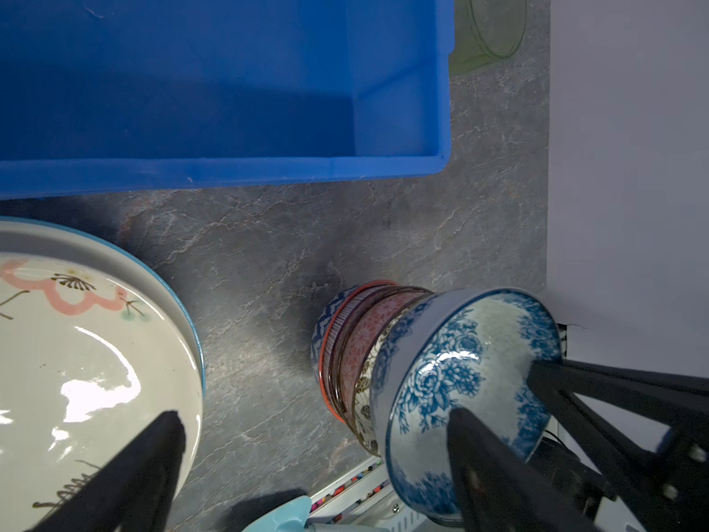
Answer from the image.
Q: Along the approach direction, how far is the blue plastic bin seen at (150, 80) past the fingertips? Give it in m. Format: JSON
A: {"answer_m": 0.18}
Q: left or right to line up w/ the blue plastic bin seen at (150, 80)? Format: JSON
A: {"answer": "left"}
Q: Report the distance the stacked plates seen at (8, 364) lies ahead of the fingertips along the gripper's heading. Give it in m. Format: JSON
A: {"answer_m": 0.06}
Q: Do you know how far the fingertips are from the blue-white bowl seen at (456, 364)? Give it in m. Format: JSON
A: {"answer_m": 0.15}
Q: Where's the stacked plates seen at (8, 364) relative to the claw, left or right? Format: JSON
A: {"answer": "left"}
